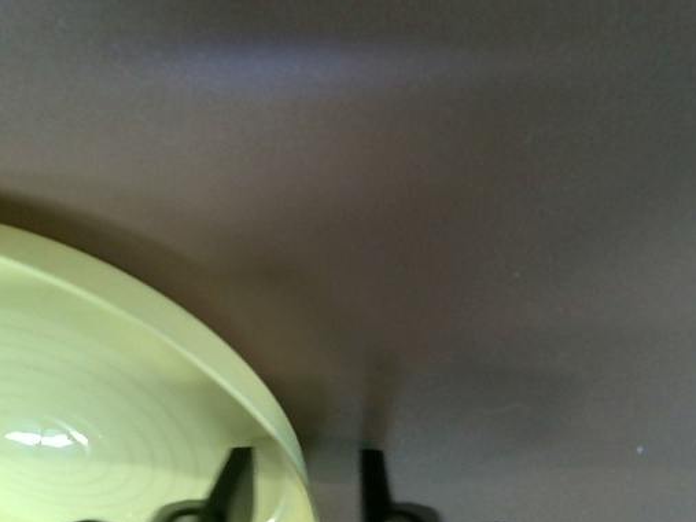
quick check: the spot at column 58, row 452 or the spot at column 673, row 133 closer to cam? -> spot at column 673, row 133
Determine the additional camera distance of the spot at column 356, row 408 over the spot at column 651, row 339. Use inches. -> 1
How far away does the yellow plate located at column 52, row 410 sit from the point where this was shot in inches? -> 6
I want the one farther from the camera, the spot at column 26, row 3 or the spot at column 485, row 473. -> spot at column 485, row 473
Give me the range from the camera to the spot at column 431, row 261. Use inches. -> 5
